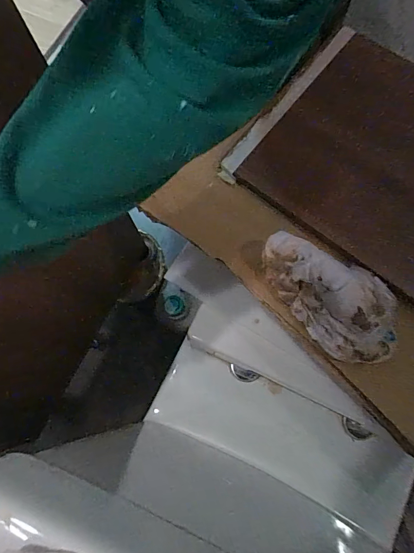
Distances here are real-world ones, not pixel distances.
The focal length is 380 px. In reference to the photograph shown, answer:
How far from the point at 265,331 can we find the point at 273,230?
0.179 m

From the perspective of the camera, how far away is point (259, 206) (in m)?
0.458

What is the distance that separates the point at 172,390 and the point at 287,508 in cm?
22.1

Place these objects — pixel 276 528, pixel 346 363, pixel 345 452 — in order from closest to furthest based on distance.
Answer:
pixel 346 363 → pixel 276 528 → pixel 345 452

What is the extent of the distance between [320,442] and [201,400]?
0.610 ft

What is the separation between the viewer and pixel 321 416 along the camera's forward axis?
0.553 meters

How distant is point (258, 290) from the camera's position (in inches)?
17.68

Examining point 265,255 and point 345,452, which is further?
point 345,452

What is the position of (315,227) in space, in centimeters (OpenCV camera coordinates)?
(10.8, -4.9, 37.3)

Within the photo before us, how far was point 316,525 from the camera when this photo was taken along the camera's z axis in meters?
0.494

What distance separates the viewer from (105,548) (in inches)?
6.42

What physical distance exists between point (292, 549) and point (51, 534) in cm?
43.4

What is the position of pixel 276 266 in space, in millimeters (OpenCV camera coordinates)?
(78, -12, 421)

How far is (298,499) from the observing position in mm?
520

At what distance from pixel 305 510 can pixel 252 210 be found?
1.331ft

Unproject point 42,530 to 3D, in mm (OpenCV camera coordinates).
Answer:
(-70, 107, 161)

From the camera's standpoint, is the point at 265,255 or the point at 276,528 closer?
the point at 265,255

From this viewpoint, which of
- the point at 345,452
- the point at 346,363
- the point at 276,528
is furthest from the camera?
the point at 345,452

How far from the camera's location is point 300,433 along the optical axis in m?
0.562

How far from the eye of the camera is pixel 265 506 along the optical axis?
51.3 cm

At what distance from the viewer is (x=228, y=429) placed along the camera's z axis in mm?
562

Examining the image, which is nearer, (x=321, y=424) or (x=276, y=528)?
(x=276, y=528)

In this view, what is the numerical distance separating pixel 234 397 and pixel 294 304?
211 millimetres
